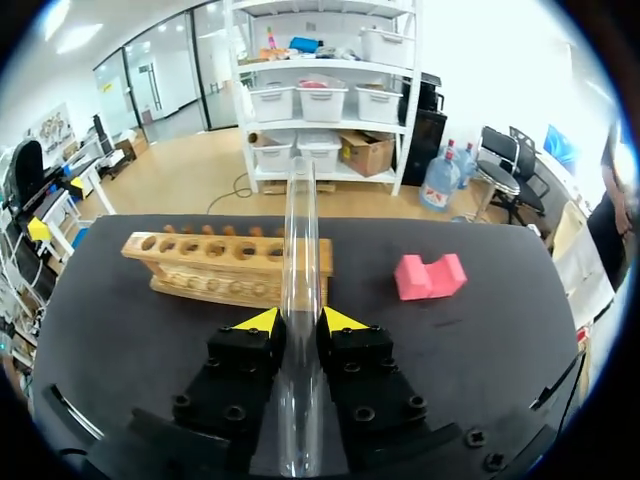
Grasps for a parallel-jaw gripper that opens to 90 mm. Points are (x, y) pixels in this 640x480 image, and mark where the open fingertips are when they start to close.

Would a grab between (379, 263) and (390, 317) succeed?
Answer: No

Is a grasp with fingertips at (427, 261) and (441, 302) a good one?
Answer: Yes

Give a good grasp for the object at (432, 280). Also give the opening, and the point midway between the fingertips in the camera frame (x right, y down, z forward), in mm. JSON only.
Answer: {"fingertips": [[421, 259], [435, 307]], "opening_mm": 73, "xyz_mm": [156, 63, 234]}

